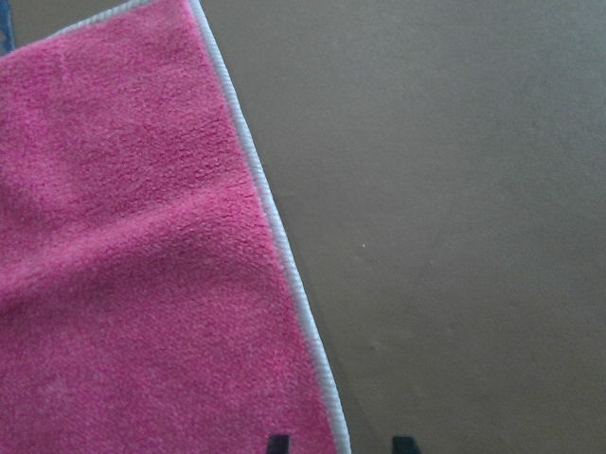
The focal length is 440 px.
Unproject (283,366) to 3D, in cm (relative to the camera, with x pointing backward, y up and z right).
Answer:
(-17.6, -5.7, -0.8)

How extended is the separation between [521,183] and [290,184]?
0.096 metres

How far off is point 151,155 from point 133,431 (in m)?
0.120

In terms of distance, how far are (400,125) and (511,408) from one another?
12.2cm

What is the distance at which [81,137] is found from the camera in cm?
21.1

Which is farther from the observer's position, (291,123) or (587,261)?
(291,123)

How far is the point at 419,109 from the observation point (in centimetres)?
19.2

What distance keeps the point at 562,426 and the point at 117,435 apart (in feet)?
0.570

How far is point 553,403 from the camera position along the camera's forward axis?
162 mm

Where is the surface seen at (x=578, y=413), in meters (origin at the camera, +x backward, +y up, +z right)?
(-0.160, -0.069, 0.101)

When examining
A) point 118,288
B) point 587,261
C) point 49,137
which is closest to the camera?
point 587,261

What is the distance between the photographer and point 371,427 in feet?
0.557

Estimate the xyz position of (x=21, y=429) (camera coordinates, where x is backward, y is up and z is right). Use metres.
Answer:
(-0.187, -0.088, -0.121)

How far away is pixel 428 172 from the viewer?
7.34 inches

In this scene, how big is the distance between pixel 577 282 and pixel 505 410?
0.056 metres

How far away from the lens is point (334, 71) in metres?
0.202

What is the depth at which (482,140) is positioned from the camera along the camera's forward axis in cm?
18.6

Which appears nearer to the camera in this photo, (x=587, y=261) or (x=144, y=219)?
(x=587, y=261)

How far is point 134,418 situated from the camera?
7.11 inches

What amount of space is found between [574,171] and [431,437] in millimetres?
120

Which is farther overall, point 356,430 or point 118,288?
point 118,288

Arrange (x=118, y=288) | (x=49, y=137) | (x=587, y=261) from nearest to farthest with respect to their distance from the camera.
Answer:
(x=587, y=261) < (x=118, y=288) < (x=49, y=137)

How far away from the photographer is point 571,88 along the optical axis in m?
0.185
